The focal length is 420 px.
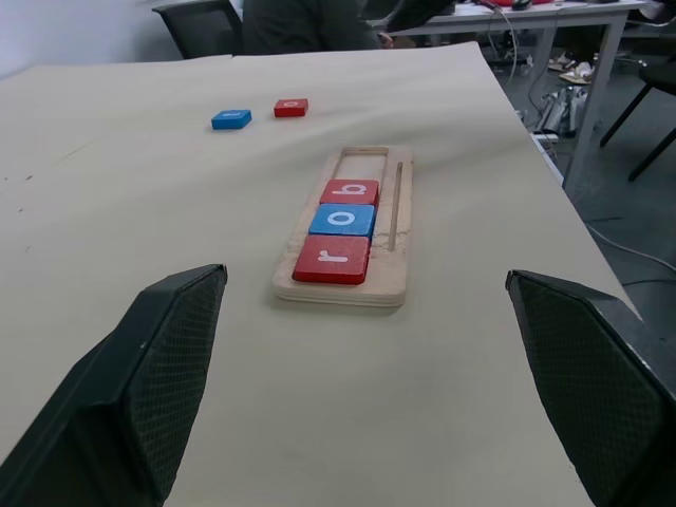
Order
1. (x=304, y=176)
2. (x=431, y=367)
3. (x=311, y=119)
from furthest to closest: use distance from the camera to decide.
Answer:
(x=311, y=119), (x=304, y=176), (x=431, y=367)

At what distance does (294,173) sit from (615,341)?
26.0 centimetres

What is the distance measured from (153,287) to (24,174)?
0.359 m

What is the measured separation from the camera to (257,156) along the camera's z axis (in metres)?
0.333

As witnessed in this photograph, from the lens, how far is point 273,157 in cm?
32.8

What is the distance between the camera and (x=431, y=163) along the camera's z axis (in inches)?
11.81

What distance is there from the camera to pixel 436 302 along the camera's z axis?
0.189m

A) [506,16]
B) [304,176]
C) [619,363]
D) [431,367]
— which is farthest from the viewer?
[506,16]

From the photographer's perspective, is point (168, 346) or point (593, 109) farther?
point (593, 109)

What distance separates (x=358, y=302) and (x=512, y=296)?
94 mm

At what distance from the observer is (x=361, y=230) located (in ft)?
0.701

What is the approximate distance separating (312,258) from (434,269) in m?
0.062

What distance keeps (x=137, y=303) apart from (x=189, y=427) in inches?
1.02

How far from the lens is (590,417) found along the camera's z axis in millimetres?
70

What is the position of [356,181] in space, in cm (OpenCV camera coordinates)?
(1.2, -4.7, 26.3)

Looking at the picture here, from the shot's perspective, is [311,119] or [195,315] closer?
[195,315]

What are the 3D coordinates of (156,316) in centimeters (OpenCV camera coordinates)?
(-3.0, 1.0, 6.9)

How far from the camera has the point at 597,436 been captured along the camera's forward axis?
68mm

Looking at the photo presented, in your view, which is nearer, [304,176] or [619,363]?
[619,363]

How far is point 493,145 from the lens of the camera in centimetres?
31.9

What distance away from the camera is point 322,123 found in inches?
15.13

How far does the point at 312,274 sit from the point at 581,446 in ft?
0.433

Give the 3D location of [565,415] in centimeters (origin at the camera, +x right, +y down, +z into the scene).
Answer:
(4.3, 3.0, 7.7)
